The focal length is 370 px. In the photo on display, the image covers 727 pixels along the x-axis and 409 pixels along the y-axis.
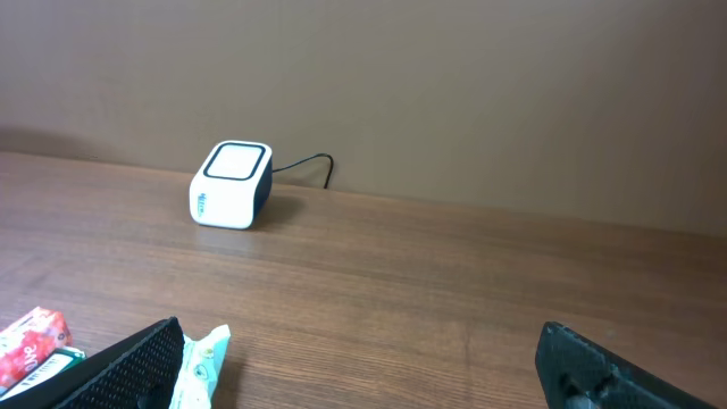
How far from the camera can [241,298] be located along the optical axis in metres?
0.38

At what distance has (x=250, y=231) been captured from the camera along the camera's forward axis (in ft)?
1.63

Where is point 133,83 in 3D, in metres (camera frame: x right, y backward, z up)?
(-0.386, -0.622, 0.204)

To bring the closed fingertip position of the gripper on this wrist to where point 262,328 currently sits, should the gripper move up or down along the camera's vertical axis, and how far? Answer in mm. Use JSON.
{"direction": "down", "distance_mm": 82}

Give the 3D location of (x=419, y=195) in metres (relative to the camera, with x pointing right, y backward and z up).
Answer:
(0.102, -0.633, 0.013)

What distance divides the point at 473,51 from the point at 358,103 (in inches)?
7.26

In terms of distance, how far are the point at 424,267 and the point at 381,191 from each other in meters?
0.22

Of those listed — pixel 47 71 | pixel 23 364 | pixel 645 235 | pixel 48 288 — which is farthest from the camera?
pixel 47 71

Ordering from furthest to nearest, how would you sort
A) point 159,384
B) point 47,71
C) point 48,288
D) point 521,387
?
point 47,71, point 48,288, point 521,387, point 159,384

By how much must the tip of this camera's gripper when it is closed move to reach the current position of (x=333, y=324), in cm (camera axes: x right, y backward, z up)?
(-2.5, -26.0, -8.1)

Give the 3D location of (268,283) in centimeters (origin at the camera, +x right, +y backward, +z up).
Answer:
(-10.0, -40.2, -8.7)

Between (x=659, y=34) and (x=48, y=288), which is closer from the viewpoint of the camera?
(x=48, y=288)

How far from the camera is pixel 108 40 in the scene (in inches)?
23.46

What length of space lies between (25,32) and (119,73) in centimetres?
16.6

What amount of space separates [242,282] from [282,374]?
0.13 meters

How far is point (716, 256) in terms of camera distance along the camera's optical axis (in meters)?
0.53

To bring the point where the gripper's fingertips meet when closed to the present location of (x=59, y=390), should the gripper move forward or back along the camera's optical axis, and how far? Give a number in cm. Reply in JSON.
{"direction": "back", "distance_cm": 3.5}

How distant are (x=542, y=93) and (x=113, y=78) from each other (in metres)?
0.70

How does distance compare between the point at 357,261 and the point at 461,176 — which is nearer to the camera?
the point at 357,261

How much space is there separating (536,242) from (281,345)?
39.0cm

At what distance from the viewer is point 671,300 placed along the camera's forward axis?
0.43 metres

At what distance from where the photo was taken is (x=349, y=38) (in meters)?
0.54

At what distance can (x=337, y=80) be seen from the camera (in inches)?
22.49

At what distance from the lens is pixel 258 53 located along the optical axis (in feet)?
1.88

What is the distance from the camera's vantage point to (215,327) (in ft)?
1.11

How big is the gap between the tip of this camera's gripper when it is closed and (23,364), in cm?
28.4

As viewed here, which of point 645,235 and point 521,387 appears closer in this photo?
point 521,387
